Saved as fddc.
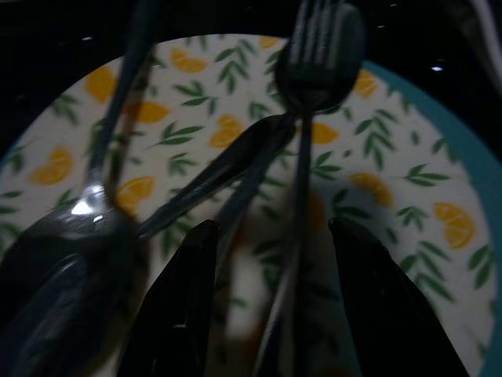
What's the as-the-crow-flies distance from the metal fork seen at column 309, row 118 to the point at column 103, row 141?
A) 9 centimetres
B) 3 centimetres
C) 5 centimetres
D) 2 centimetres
A)
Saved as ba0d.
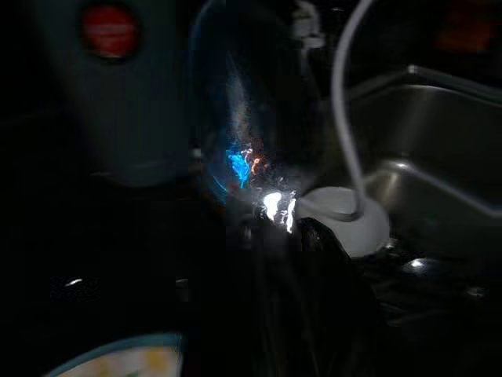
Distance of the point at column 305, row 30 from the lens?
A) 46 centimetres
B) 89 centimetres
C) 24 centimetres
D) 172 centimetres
A)
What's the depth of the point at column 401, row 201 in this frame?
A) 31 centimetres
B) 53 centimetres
B)
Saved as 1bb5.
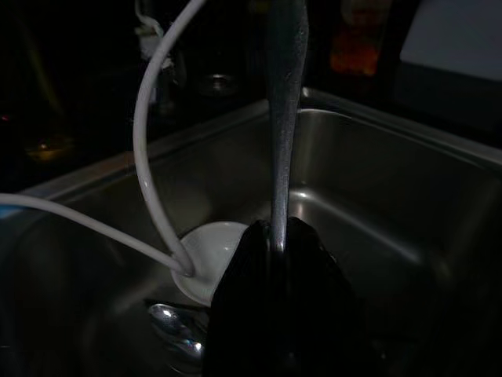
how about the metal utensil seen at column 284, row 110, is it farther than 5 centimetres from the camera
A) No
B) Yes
B)
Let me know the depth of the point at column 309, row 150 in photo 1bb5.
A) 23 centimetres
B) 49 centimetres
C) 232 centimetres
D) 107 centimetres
B)
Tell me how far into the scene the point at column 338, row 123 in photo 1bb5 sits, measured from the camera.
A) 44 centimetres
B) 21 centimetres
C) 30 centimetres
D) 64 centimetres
A)
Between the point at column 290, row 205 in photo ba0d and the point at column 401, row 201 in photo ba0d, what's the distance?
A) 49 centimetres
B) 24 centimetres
A)
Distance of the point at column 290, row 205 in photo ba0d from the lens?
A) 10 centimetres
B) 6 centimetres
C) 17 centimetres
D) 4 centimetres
A)
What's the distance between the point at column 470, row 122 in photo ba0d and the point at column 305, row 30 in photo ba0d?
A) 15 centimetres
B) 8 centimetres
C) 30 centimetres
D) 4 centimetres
C)
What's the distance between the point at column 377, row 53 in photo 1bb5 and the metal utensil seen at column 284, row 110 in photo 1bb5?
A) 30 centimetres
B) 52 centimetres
B)
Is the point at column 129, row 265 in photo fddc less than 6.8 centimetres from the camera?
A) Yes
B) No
B)
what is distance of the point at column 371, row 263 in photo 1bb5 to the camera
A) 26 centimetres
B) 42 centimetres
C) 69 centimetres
B)
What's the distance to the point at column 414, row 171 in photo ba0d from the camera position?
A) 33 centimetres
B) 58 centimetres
B)
